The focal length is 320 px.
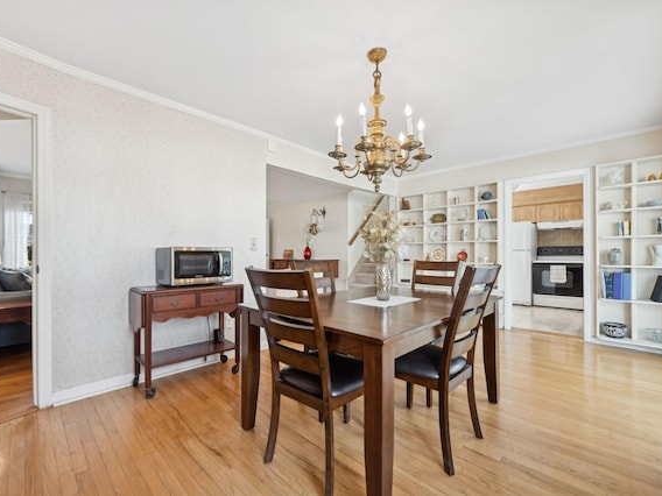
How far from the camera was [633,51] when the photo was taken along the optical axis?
216 centimetres

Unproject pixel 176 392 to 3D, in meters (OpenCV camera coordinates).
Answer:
(-1.16, 1.08, 2.32)

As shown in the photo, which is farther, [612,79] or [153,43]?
[612,79]

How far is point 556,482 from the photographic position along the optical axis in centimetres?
148

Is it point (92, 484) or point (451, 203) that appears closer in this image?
point (92, 484)

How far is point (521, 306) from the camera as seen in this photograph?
20.1 feet

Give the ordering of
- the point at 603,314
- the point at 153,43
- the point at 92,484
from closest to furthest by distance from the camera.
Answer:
the point at 92,484
the point at 153,43
the point at 603,314

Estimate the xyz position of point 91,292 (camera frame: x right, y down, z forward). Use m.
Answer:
(-1.77, 0.33, 2.27)

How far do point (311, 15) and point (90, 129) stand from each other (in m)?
1.78

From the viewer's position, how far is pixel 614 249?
3.75 metres

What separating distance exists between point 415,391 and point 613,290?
2.86m

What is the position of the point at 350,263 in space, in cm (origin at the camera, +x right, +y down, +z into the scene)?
(36, 31, 622)

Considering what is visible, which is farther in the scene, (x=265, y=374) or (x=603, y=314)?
(x=603, y=314)

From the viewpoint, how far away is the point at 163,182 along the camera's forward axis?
264cm

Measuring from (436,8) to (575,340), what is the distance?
397 centimetres

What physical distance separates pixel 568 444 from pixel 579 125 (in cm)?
311

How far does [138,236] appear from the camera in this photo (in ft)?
8.21

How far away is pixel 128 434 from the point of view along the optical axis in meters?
1.78

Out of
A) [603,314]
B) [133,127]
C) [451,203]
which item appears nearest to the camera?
[133,127]

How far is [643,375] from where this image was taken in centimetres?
282

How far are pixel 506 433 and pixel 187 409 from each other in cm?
198

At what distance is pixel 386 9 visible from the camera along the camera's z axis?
172cm

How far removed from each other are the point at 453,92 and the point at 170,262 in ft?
8.58
